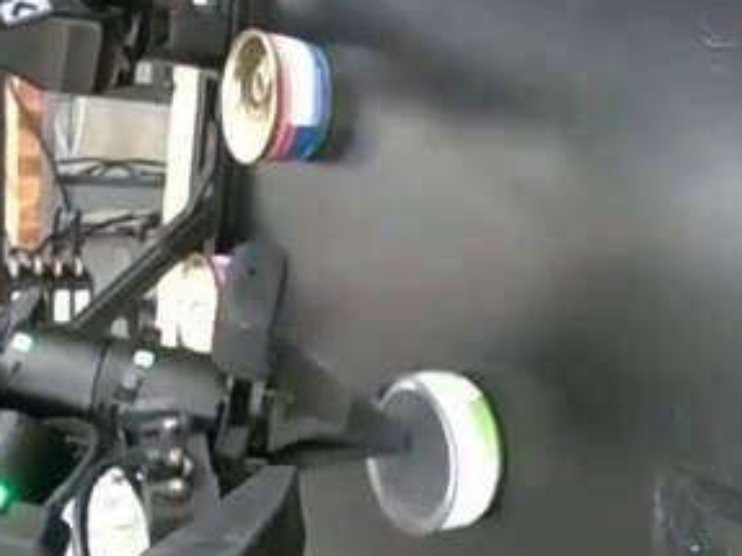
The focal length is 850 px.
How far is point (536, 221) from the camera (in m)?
0.408
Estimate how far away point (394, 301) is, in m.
0.519
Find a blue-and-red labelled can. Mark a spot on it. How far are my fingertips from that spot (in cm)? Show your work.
Where the fingertips would meet: pixel (499, 512), depth ≈ 10.9 cm
Blue-and-red labelled can: pixel (275, 78), depth ≈ 54.1 cm
Forward = object depth - fingertip depth = 54.1 - 10.9 = 43.2 cm
Right of the fingertips ≈ -10.2 cm
Down from the fingertips ≈ -20.5 cm
Total distance = sqrt(forward^2 + right^2 + down^2) = sqrt(43.2^2 + (-10.2)^2 + (-20.5)^2) = 48.9 cm
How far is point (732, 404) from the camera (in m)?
0.324
